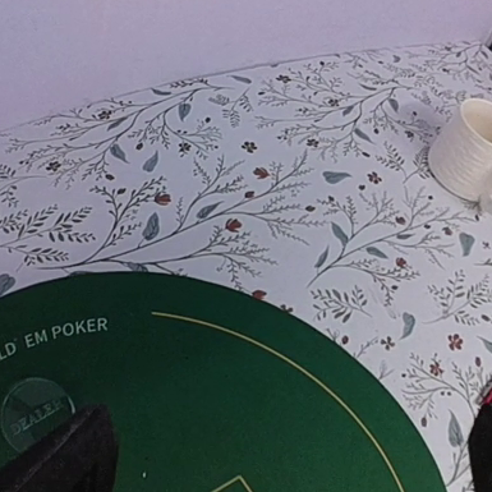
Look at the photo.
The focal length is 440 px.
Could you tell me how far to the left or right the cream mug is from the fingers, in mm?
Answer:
197 millimetres to the right
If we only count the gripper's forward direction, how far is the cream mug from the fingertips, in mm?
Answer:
358 millimetres
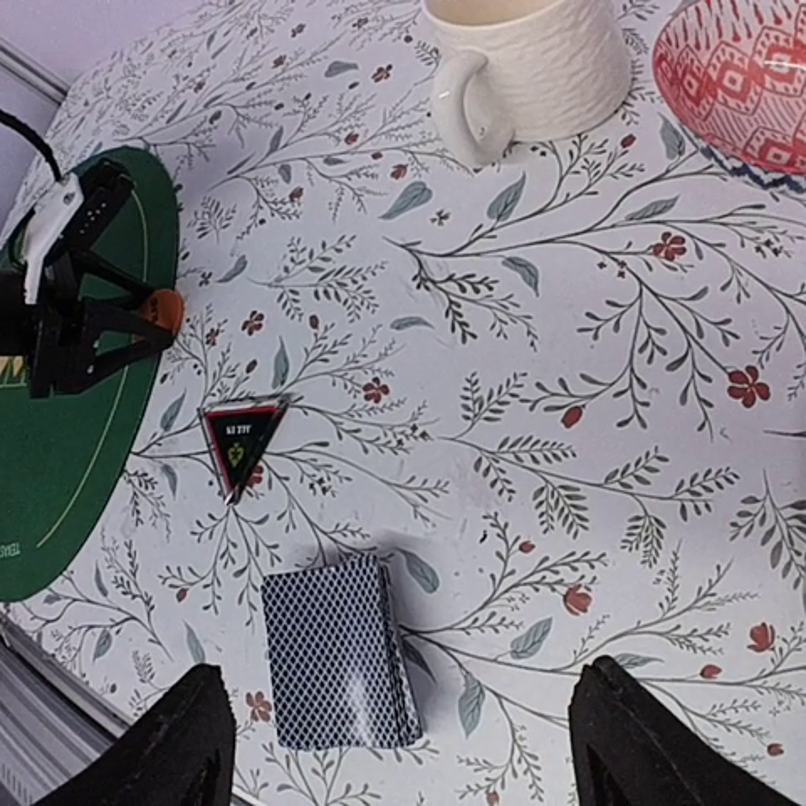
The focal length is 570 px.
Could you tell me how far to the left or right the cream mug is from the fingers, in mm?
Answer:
64 millimetres to the right
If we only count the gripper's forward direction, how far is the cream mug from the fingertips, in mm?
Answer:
215 millimetres
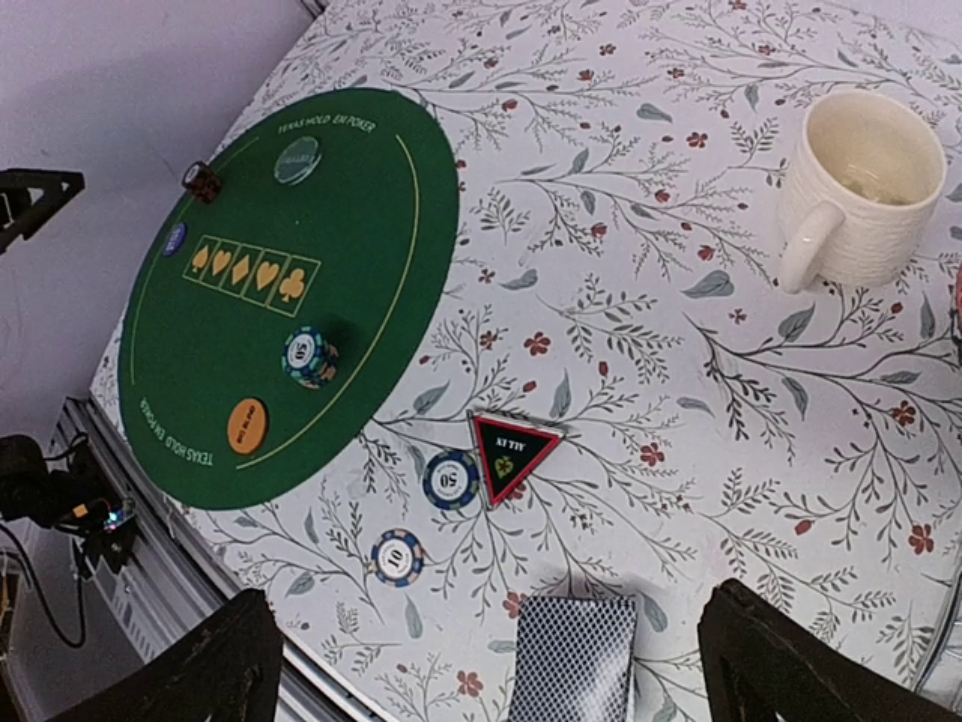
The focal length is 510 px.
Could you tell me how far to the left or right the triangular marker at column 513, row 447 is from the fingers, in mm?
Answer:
18 millimetres to the right
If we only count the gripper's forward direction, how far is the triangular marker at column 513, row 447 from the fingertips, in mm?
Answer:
201 millimetres
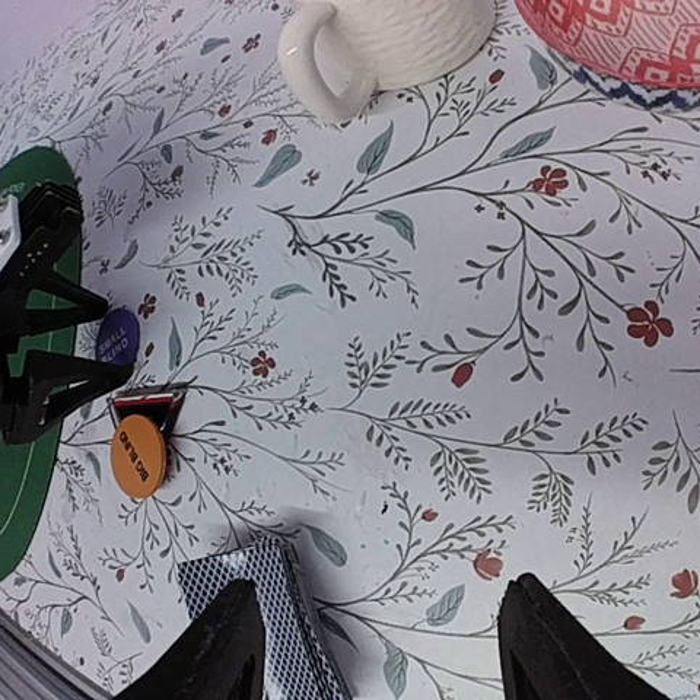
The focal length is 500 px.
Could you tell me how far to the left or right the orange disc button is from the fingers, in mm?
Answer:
132 millimetres to the left
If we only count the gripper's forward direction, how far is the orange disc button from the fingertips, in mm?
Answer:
143 millimetres
